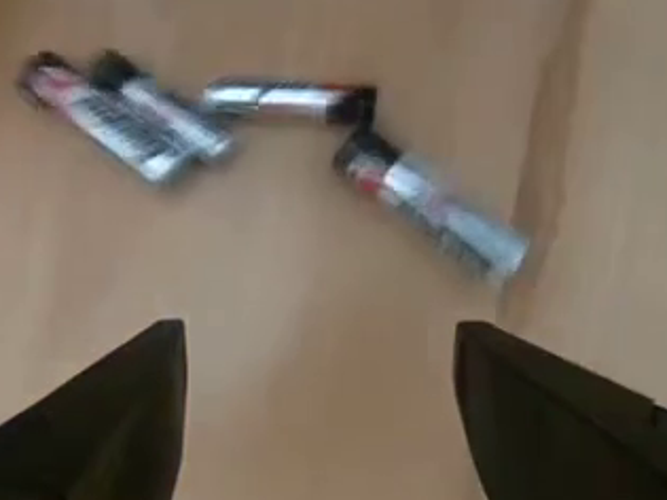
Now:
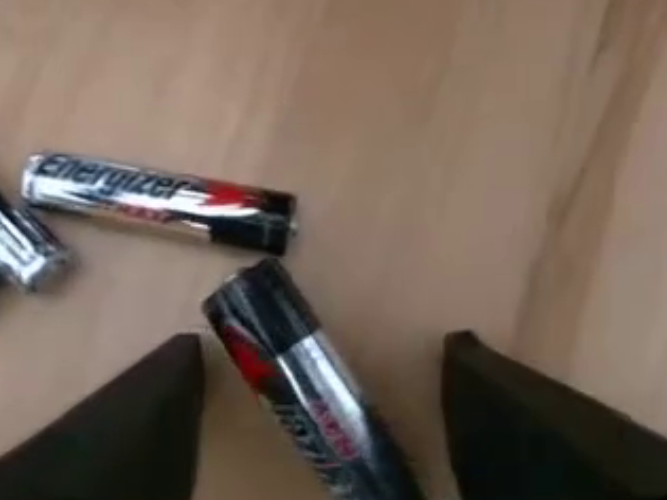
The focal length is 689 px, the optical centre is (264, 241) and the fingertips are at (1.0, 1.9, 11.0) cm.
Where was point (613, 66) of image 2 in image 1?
out of view
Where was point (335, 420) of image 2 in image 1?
[430, 201]
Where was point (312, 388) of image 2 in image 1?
[411, 187]
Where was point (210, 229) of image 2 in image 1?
[325, 112]
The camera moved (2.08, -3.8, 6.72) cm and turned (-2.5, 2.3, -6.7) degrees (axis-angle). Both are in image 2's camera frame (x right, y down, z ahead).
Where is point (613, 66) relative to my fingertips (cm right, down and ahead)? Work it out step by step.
In image 1: out of view, so can't triangulate
Estimated depth: about 11.5 cm
Right of the camera = (x - centre x) * depth / focal length = (613 - 264) * 11.5 / 689 = 5.8 cm
Down from the camera = (y - centre y) * depth / focal length = (66 - 241) * 11.5 / 689 = -2.9 cm
Offset = (right, down, depth) - fingertips = (5.8, -2.9, 11.5) - (1.0, 1.9, 11.0) = (4.8, -4.8, 0.5) cm
Between the fingers? no
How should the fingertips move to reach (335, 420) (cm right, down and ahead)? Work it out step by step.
In image 1: (430, 201)
Lens distortion: small
With the camera's turn undone = (430, 201) rotated by (2.5, -2.3, 6.7) degrees = (407, 189)
Disparity in y = 189 - 420 = -231 px
Pixels from centre = 189 - 241 = -52 px
Depth = (focal length * move down - pixels from centre * move ahead) / disparity = (689 * (-3.8) - (-52) * 6.72) / (-231) = (-2618.2 - (-349.44)) / (-231) = -2268.76 / (-231) = 9.8 cm
Right of the camera = (x - centre x) * depth / focal length = (335 - 264) * 9.8 / 689 = 1.0 cm
Down from the camera = (y - centre y) * depth / focal length = (420 - 241) * 9.8 / 689 = 2.5 cm
Offset = (right, down, depth) - fingertips = (1.0, 2.5, 9.8) - (1.0, 1.9, 11.0) = (0.0, 0.6, -1.2) cm
Between the fingers? yes
